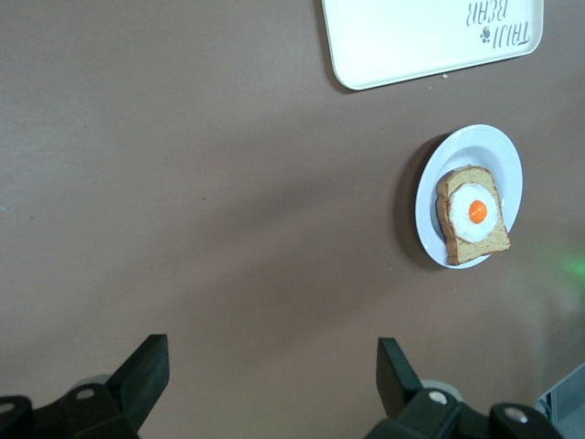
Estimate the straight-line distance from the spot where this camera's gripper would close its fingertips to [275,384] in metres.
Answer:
0.38

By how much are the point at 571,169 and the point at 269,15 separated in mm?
632

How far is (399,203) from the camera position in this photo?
52.5cm

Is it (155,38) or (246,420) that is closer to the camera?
(155,38)

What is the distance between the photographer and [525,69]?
57.0 cm

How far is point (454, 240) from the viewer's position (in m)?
0.53

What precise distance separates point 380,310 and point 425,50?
38.3cm

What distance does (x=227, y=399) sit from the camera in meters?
0.48

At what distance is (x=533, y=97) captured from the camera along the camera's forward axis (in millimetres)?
590

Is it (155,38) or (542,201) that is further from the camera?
(542,201)

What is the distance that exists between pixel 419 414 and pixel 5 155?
40.3cm

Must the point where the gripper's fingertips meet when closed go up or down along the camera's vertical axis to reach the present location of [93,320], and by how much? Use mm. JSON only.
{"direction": "down", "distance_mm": 46}

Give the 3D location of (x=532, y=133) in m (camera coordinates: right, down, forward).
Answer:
(0.410, -0.156, 0.607)

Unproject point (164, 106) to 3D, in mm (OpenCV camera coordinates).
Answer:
(-140, -125, 376)

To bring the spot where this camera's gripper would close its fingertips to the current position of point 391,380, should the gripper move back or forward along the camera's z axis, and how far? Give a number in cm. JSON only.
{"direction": "back", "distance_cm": 3.9}

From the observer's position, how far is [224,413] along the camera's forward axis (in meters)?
0.48

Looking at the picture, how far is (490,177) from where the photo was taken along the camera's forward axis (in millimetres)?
549

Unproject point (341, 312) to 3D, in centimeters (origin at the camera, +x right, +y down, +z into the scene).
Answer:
(6.8, 13.1, 52.3)

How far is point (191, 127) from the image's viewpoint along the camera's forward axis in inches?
15.39

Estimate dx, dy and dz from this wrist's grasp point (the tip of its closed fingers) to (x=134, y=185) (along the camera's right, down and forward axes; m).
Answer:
(-0.163, -0.103, 0.216)

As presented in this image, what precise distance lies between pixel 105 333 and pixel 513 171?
0.62m

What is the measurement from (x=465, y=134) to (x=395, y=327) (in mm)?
314

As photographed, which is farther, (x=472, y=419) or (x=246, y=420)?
(x=246, y=420)

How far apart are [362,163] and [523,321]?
510 mm

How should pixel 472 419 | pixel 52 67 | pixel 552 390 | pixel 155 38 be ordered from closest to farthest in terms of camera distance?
pixel 472 419, pixel 52 67, pixel 155 38, pixel 552 390

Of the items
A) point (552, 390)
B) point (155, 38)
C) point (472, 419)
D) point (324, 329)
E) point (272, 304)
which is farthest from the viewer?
point (552, 390)

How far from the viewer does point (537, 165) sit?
62.9 cm
